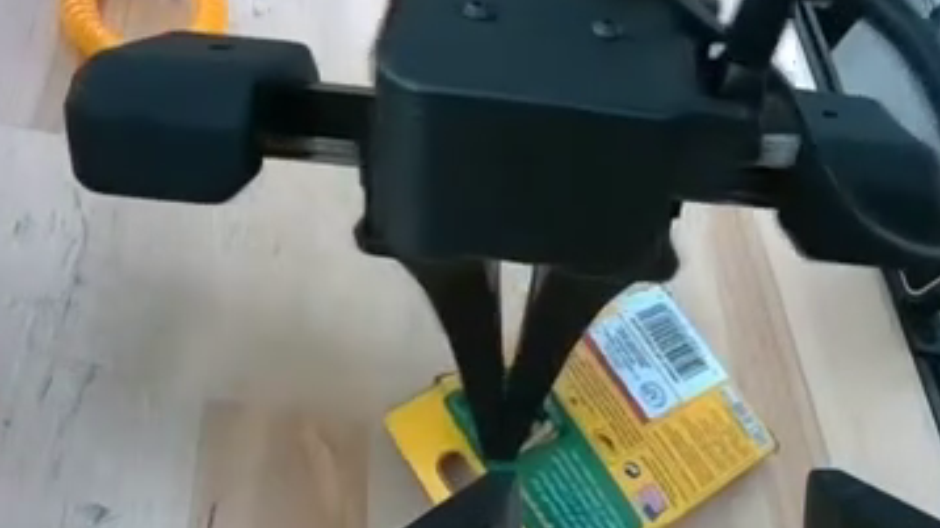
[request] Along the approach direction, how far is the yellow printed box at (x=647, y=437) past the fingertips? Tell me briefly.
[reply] I'd say 15.0 cm.
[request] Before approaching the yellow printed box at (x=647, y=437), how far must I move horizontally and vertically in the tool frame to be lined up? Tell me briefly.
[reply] Move 0.7 cm to the right and 6.3 cm down.
